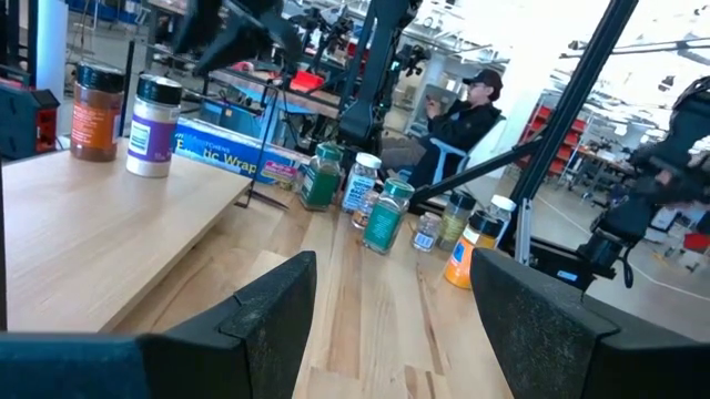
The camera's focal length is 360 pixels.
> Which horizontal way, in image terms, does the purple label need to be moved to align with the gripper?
right
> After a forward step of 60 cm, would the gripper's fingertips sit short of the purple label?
Nope
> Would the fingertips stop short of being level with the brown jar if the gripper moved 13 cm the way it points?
Yep
